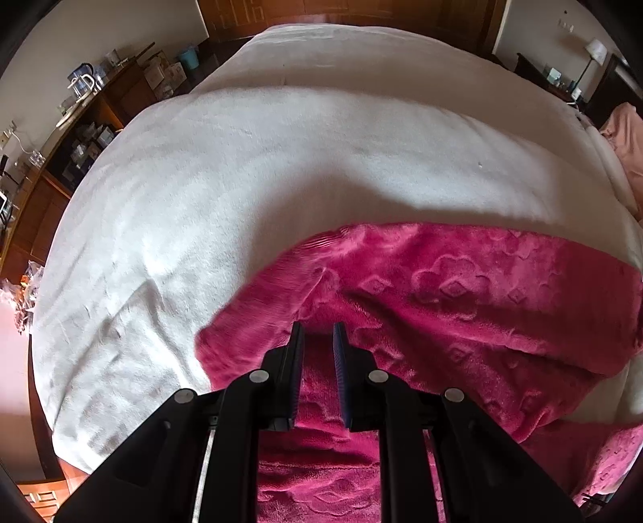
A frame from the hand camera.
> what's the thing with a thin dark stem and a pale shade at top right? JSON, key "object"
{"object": "lamp"}
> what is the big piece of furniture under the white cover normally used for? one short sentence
It's normally used for sleeping on.
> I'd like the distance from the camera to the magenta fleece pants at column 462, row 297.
0.205 m
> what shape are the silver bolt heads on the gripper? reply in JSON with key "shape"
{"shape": "round"}
